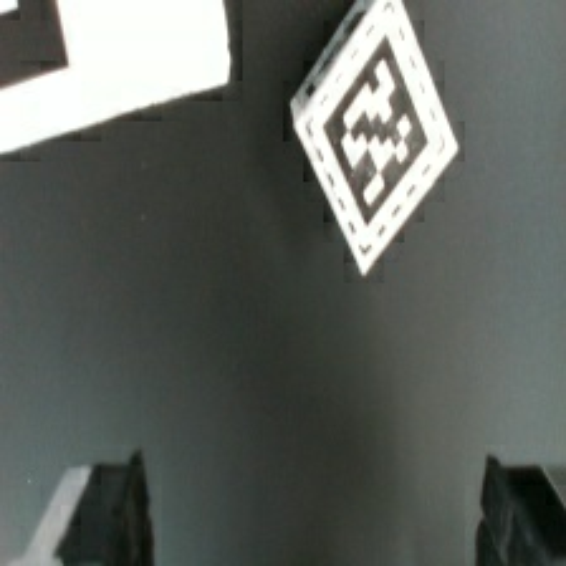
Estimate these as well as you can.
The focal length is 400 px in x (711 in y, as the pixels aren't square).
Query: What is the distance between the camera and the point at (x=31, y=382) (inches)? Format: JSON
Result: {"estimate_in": 5.8}
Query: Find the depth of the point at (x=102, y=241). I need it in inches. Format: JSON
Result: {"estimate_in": 5.4}
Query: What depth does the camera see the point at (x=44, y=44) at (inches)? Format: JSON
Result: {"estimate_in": 4.9}
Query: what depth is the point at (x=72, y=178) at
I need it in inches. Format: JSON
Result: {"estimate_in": 5.2}
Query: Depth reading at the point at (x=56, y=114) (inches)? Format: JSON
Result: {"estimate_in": 5.1}
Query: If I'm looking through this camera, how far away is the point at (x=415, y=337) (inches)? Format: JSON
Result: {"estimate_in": 5.8}
